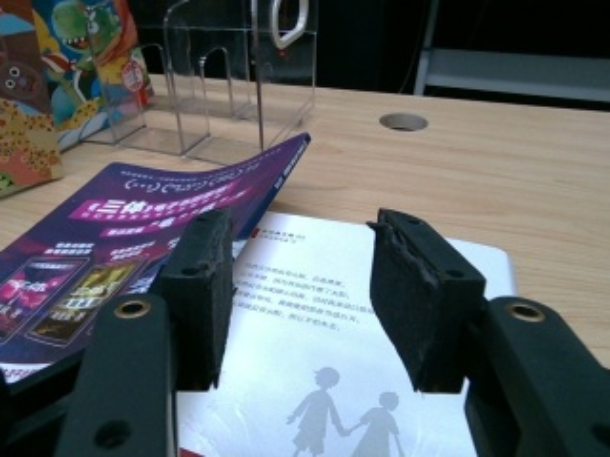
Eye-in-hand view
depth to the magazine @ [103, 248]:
26 cm
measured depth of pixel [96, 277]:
24 cm
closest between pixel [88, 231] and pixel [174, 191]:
pixel [88, 231]
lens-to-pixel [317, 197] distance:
33 cm
